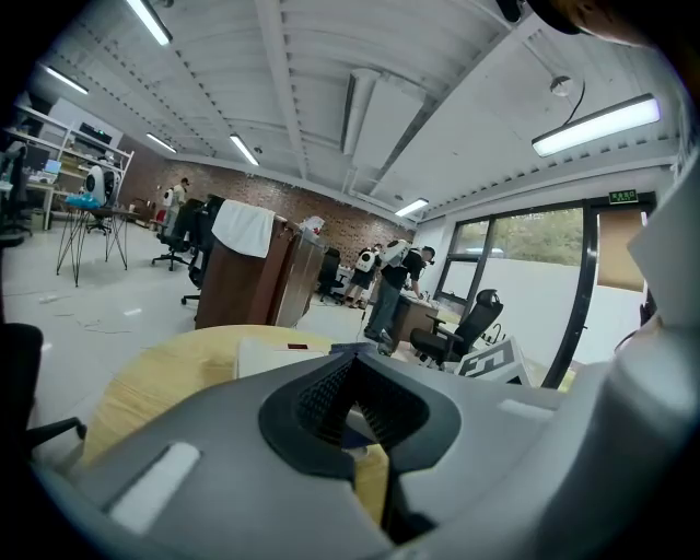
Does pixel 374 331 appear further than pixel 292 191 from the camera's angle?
No

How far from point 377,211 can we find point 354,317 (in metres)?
2.943

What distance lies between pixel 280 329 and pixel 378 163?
2.681 meters

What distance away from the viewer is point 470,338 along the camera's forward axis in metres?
1.148

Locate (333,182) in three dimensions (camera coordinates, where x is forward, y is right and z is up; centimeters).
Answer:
(393.1, -48.9, 242.5)

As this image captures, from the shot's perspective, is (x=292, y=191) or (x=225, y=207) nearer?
(x=225, y=207)

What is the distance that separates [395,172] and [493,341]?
127.46 inches

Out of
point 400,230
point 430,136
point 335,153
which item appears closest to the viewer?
point 430,136

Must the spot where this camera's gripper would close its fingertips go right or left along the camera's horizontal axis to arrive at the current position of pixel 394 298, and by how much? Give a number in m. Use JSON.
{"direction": "right", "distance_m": 0.561}

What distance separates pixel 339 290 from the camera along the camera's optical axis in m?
3.759

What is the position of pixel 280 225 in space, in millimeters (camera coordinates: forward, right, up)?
(765, -355, 247)

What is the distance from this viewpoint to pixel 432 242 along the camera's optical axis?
142.25 inches

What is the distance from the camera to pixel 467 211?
2.713 m

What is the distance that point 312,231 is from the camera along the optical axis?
1192 millimetres

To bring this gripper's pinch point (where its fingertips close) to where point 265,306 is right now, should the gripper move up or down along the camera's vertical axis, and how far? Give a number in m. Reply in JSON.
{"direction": "down", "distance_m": 0.139}

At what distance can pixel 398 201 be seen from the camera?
389.7 cm

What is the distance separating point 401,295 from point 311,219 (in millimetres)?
1604

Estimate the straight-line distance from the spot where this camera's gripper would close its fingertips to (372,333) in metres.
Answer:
2.267

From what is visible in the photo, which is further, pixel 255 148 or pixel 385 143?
pixel 255 148

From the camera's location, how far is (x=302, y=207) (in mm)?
3972

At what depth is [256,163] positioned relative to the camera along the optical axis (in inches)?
120.79

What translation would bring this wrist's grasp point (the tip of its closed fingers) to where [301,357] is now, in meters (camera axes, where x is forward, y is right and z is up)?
(0.146, -0.094, -0.085)

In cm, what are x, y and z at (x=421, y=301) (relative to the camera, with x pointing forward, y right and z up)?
(210.0, 93.5, -34.8)

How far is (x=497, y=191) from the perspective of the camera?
1.904m

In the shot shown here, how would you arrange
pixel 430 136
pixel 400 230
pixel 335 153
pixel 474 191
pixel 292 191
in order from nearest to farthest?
1. pixel 430 136
2. pixel 474 191
3. pixel 335 153
4. pixel 292 191
5. pixel 400 230

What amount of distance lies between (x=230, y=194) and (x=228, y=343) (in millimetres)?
4988

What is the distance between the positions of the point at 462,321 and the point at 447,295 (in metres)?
0.662
